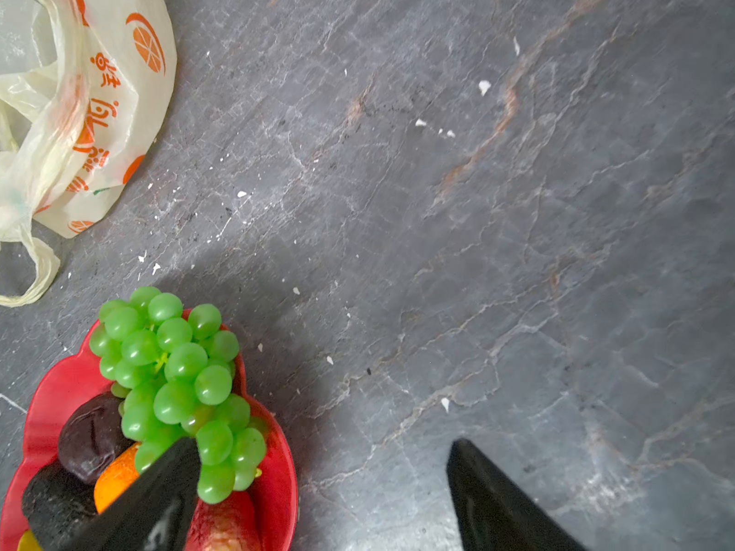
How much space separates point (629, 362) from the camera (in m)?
0.184

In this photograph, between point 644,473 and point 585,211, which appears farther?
point 585,211

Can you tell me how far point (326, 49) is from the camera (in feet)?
0.917

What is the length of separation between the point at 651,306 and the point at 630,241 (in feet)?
0.114

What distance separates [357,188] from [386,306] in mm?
90

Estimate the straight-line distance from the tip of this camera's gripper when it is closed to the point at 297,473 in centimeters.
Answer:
14.6

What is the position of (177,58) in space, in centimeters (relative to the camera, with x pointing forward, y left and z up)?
(33.4, 22.3, 23.8)

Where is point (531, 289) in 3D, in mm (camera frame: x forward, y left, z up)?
(202, -97, -8)

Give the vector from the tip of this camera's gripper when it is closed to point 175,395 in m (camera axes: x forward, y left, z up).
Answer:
(0.044, 0.078, -0.004)

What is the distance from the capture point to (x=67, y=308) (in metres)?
0.300

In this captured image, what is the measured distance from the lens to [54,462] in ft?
0.693

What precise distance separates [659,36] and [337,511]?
0.343 meters

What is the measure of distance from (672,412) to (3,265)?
0.658 meters

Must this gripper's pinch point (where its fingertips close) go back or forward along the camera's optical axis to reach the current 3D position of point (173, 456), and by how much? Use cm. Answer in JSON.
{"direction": "back", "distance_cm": 1.8}

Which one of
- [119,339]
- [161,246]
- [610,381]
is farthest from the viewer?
[161,246]

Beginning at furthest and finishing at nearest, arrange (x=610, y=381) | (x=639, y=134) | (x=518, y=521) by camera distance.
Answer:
(x=639, y=134) > (x=610, y=381) > (x=518, y=521)

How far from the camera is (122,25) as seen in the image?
247 mm

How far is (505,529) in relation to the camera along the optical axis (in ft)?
0.257

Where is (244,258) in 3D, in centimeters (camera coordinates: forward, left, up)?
(25.7, 10.8, 1.4)

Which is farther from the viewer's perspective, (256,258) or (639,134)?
(256,258)

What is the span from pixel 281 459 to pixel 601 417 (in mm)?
174

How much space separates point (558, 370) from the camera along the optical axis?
19.0 cm

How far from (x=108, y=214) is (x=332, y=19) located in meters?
0.305

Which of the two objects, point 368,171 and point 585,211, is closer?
point 585,211

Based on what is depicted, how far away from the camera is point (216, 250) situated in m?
0.266

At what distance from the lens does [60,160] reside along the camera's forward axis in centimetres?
22.6

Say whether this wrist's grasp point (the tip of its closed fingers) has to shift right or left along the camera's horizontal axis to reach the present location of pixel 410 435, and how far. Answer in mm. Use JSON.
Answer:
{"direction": "right", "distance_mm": 40}
